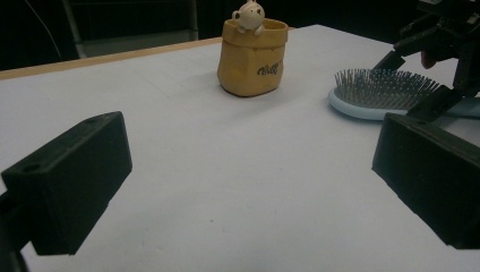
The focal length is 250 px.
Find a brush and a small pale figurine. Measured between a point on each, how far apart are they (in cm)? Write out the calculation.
Brush: pixel (373, 93), depth ≈ 27.3 cm
Small pale figurine: pixel (249, 16), depth ≈ 24.1 cm
Difference across the image ≈ 15.6 cm
Depth difference = 27.3 − 24.1 = 3.2 cm
Distance = √(difference across the image² + depth difference²) = √(15.6² + 3.2²) = 15.9 cm
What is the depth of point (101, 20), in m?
1.441
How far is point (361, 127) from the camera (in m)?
0.260
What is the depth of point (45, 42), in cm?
132.1
